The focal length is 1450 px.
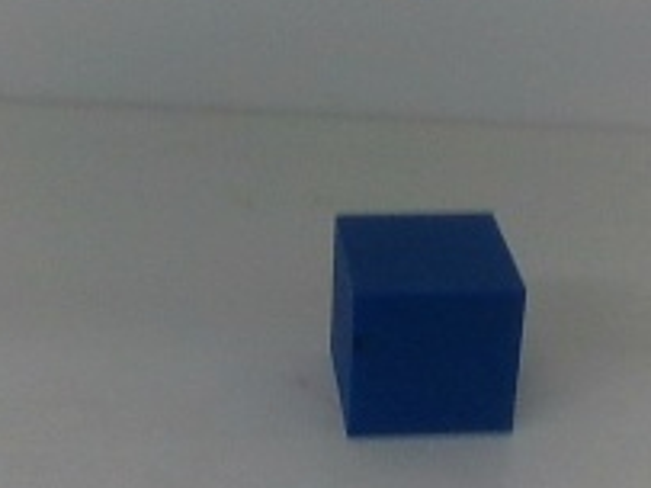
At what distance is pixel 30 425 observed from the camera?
438 millimetres

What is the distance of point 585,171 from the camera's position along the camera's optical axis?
0.623m

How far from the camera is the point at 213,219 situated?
56.9cm

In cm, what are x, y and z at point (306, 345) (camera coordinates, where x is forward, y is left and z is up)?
(48.5, 0.6, -3.4)

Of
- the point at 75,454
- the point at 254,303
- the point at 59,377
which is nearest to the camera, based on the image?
the point at 75,454

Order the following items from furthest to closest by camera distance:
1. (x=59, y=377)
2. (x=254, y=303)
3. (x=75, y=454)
(x=254, y=303)
(x=59, y=377)
(x=75, y=454)

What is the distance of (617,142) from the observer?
2.146 feet

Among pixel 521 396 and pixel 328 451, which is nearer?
pixel 328 451

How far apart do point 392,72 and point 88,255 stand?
187mm

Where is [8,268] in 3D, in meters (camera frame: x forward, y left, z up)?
(0.526, 0.116, -0.009)

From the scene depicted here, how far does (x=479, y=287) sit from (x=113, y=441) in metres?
0.118

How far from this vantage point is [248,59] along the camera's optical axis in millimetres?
658

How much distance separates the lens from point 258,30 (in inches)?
25.64

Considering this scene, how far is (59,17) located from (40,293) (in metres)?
0.188

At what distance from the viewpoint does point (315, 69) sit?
2.159ft

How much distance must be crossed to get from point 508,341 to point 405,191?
18.3 cm

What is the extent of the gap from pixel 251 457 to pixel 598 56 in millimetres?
301

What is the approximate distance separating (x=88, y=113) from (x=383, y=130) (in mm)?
136

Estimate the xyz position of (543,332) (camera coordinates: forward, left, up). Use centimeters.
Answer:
(50.0, -7.5, -3.0)

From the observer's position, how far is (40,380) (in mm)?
460

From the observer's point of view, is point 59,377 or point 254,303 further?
point 254,303

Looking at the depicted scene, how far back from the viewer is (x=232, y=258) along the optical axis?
0.541m
